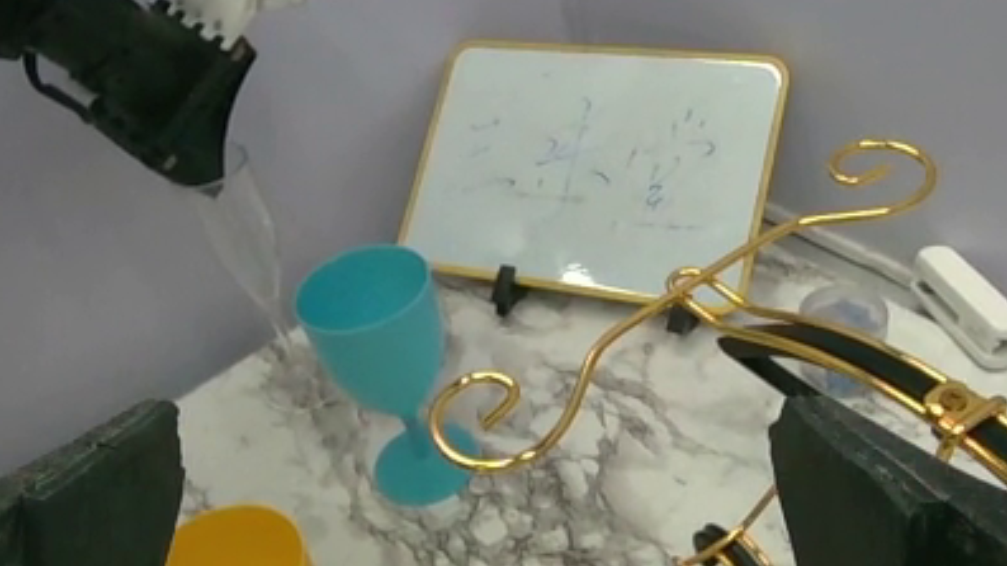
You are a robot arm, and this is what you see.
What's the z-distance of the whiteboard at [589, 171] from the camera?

32.0 inches

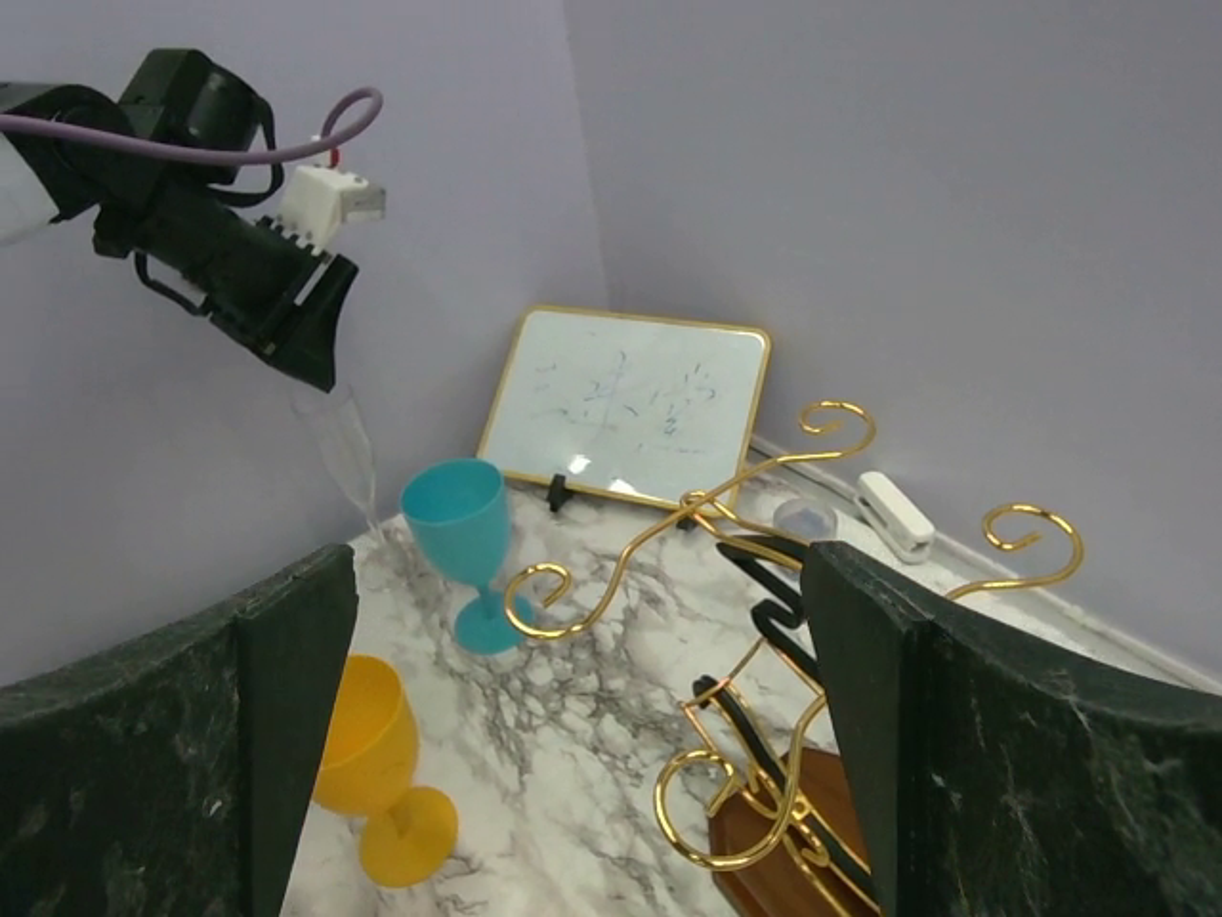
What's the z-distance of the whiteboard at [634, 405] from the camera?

32.4 inches

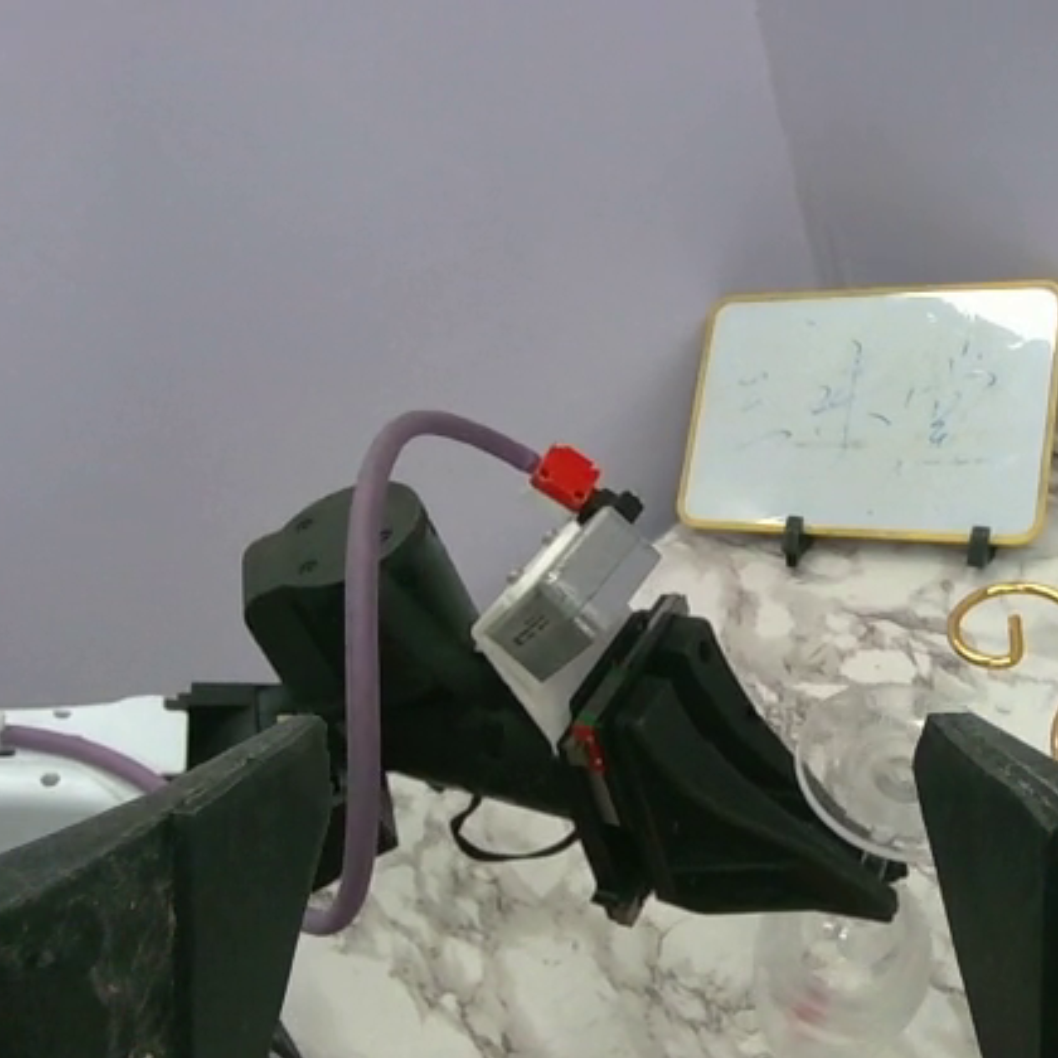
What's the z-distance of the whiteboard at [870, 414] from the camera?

31.5 inches

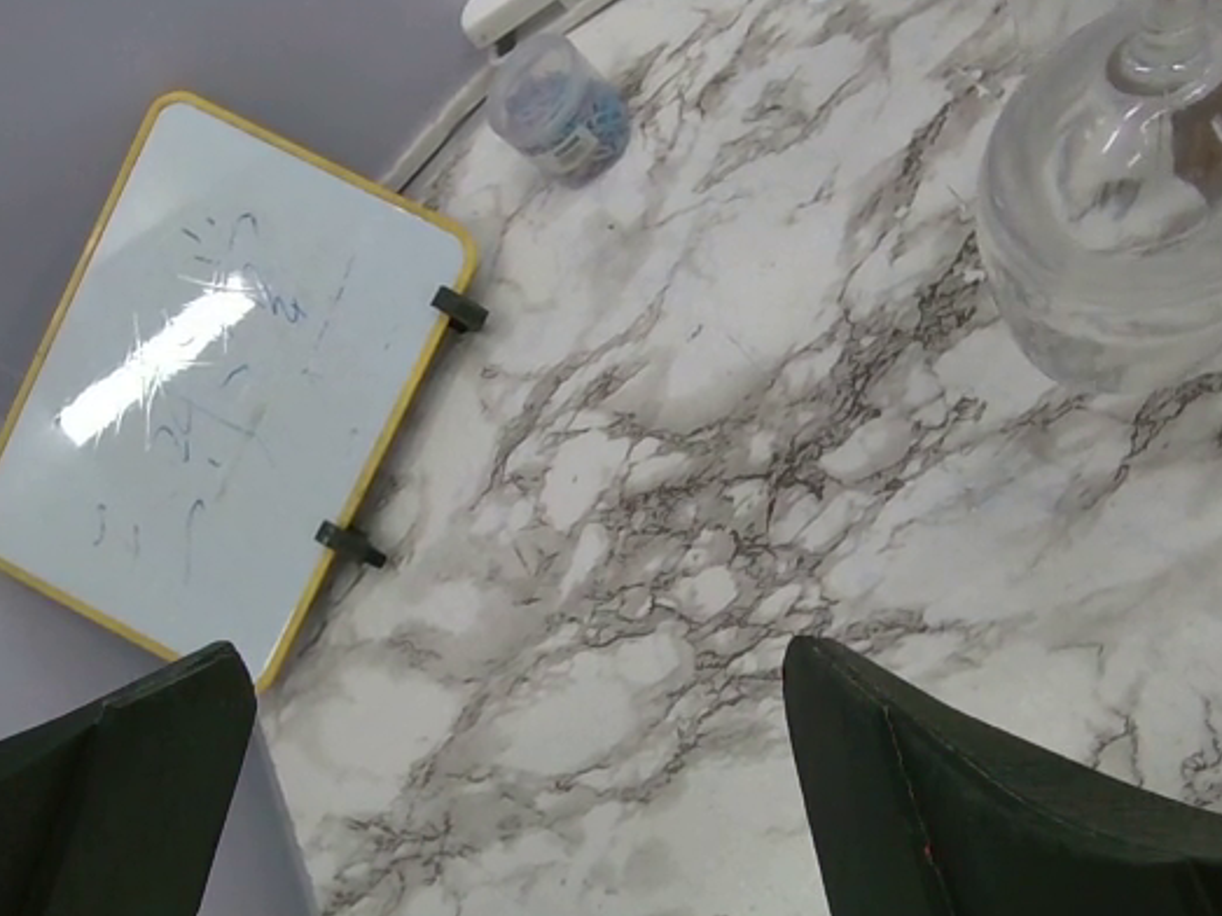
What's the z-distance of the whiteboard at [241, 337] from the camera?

20.7 inches

